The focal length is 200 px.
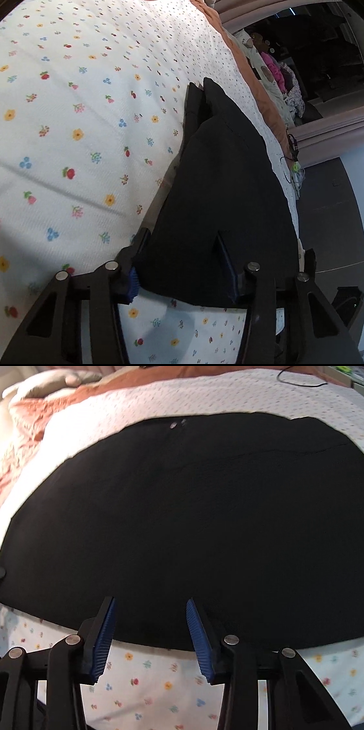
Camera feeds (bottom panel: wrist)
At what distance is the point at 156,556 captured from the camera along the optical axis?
7.54 inches

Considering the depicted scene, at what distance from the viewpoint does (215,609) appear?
0.517ft

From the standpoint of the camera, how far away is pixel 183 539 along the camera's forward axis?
189mm

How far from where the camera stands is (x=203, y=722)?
4.88 inches

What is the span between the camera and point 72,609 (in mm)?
197

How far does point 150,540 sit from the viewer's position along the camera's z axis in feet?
0.654
